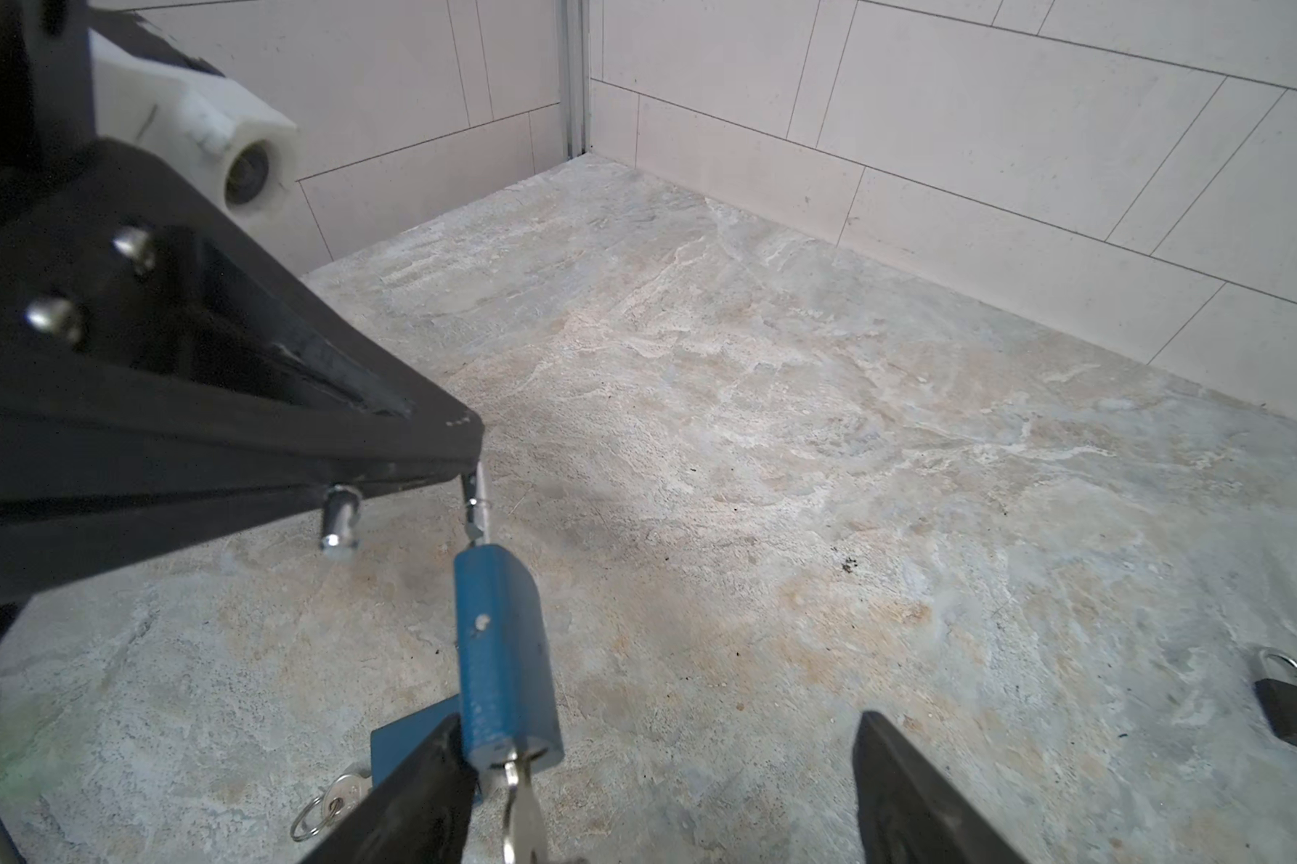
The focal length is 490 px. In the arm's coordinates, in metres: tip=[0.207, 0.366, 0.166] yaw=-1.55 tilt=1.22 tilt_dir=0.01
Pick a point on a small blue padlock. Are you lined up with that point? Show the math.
Small blue padlock: at (499, 655)
Where the gripper would land if lowered vertically: (630, 858)
Gap right in the image ~ -0.027 m
Gap up in the image ~ 0.009 m
Image right, in the arm's axes = (cos(yaw), sin(yaw)) = (cos(-1.55), sin(-1.55)) = (0.021, -1.000)
Image up, in the arm's axes = (-sin(yaw), cos(yaw)) = (1.000, 0.021)
Move = gap right * image right + gap up * image up = -0.027 * (0.021, -1.000) + 0.009 * (1.000, 0.021) = (0.008, 0.027) m
New position = tip + move = (0.207, 0.366) + (0.008, 0.027) = (0.215, 0.393) m
Distance to move = sqrt(0.008**2 + 0.027**2) = 0.028 m
Lined up (within 0.02 m)? 0.028 >= 0.02, so no
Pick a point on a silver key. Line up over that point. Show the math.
Silver key: at (521, 807)
Where the gripper would land if lowered vertically: (630, 858)
Gap right in the image ~ -0.021 m
Gap up in the image ~ -0.011 m, ignoring height (the point only appears above the landing spot because of the viewpoint)
Image right, in the arm's axes = (cos(yaw), sin(yaw)) = (cos(-1.55), sin(-1.55)) = (0.021, -1.000)
Image up, in the arm's axes = (-sin(yaw), cos(yaw)) = (1.000, 0.021)
Move = gap right * image right + gap up * image up = -0.021 * (0.021, -1.000) + (-0.011) * (1.000, 0.021) = (-0.011, 0.021) m
New position = tip + move = (0.207, 0.366) + (-0.011, 0.021) = (0.196, 0.387) m
Distance to move = sqrt((-0.011)**2 + 0.021**2) = 0.024 m
Already lined up (within 0.02 m)? 0.024 >= 0.02, so no
